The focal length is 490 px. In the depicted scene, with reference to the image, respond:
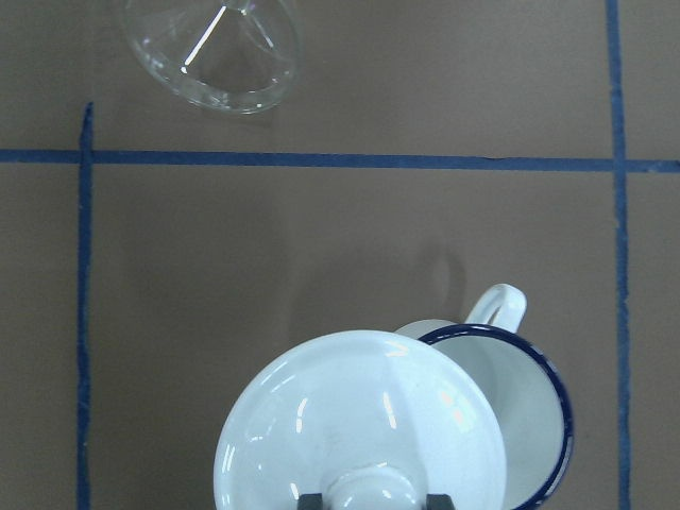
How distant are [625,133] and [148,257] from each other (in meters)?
0.37

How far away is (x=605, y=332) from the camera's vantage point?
37.0cm

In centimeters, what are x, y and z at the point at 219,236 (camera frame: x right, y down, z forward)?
(-8.9, -1.6, 36.3)

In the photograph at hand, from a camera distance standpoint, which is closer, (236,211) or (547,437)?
(547,437)

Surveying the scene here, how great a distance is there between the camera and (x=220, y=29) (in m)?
0.37

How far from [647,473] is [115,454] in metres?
0.39

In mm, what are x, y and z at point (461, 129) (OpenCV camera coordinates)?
(91, -97, 371)

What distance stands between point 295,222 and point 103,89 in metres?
0.17

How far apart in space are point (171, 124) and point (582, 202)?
12.29 inches

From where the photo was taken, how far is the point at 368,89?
14.56 inches

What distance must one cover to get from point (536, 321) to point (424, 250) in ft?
0.32

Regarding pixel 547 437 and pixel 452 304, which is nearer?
pixel 547 437

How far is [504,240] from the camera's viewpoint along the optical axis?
1.213 ft

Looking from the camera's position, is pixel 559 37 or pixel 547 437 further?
pixel 559 37

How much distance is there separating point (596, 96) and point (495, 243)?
0.14m

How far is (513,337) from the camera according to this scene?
27.6 cm

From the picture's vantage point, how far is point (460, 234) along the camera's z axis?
14.52 inches

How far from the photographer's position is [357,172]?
368 millimetres

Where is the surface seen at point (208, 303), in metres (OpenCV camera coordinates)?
(-0.096, 0.033, 0.362)

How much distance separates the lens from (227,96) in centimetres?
36.5

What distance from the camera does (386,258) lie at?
367mm
